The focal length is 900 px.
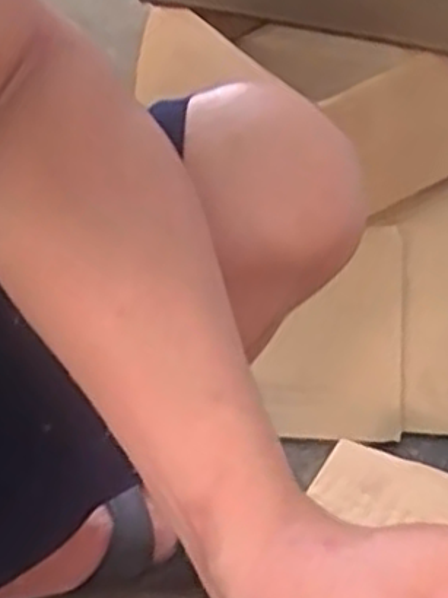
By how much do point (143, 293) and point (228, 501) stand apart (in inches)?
3.43

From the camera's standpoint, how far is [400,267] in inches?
36.47

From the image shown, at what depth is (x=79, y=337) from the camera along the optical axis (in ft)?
1.186

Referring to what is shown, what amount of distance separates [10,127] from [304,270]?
152 millimetres

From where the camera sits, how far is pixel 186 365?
1.091 feet

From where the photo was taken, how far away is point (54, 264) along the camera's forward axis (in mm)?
364

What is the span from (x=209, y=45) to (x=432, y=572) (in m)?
0.852

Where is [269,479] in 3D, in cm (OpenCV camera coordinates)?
(1.6, 6.1, 30.5)

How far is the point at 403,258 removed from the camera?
3.060 feet

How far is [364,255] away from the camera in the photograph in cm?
93.9

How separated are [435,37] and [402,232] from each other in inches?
7.97

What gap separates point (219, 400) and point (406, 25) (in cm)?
69.9

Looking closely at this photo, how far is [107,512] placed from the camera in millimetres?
698

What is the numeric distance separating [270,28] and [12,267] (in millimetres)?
659

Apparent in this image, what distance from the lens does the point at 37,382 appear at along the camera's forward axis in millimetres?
472

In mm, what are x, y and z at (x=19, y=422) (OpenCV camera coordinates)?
(-105, 64, 475)

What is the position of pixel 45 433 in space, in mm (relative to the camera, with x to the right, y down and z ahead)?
(-92, 71, 478)

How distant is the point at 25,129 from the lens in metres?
0.366
